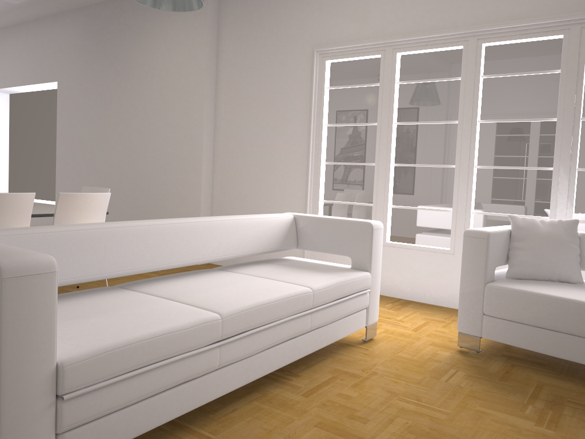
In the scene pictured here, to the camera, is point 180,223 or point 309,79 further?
point 309,79

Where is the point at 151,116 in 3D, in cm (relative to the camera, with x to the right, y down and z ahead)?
(-187, -121, 668)

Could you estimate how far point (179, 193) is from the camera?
6.41 meters

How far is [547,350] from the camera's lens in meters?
3.06

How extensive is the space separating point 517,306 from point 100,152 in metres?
6.07

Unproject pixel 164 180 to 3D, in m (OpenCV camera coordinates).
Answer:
(-1.66, -0.37, 6.57)

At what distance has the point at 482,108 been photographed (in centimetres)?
450

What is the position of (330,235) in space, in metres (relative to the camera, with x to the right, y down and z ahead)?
(0.27, 0.19, 3.65)

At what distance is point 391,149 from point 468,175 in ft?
2.58

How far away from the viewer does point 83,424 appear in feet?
5.70

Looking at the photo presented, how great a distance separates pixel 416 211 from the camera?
487 centimetres

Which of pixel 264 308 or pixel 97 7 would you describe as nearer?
pixel 264 308

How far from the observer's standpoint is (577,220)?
11.6 ft

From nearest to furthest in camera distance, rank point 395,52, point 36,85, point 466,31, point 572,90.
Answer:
point 572,90
point 466,31
point 395,52
point 36,85

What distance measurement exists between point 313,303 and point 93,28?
6263 mm

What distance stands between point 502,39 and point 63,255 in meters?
3.88

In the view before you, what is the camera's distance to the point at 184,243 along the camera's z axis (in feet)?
9.45

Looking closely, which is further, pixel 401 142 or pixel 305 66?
pixel 305 66

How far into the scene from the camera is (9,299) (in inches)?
58.6

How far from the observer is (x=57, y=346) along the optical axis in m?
1.74

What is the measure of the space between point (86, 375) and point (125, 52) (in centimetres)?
611

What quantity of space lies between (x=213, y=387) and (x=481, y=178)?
127 inches

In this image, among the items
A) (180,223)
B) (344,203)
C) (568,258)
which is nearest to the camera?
(180,223)
